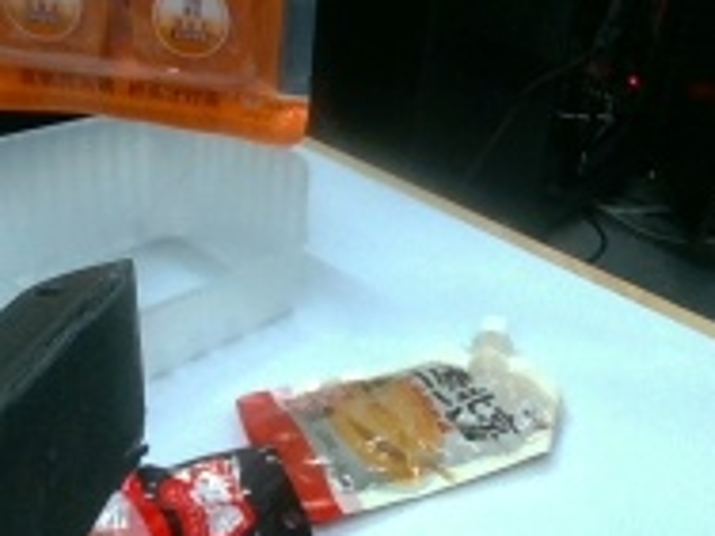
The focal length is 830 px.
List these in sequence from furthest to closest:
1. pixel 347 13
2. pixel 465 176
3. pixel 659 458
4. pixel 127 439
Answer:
1. pixel 465 176
2. pixel 347 13
3. pixel 659 458
4. pixel 127 439

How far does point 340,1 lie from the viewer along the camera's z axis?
1.593 metres

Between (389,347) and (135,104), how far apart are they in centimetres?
19.6

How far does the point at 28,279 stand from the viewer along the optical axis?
508 millimetres

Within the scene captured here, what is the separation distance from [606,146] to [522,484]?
5.927 ft

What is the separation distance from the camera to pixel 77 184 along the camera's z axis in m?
0.512

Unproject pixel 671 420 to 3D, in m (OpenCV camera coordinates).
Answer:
(0.172, 0.083, 0.446)

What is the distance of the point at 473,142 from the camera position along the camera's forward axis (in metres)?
1.712

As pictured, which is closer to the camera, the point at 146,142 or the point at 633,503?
the point at 633,503

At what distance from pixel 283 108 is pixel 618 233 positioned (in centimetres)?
177.8

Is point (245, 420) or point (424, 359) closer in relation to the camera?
point (245, 420)

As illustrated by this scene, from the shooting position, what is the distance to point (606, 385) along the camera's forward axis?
46.9 centimetres

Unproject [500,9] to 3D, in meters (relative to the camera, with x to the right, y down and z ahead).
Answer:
(0.273, -0.494, 1.574)

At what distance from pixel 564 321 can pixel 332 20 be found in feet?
4.000

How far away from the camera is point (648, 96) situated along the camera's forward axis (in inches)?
82.95

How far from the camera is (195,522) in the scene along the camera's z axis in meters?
0.341

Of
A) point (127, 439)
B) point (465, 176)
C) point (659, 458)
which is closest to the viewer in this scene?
point (127, 439)

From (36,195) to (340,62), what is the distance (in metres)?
1.224

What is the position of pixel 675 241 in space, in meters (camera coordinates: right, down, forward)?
(0.789, -0.066, 2.030)

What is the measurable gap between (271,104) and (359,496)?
192 millimetres

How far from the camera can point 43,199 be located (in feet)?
1.637

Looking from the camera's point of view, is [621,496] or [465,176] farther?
[465,176]

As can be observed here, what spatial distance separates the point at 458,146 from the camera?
1.714 m
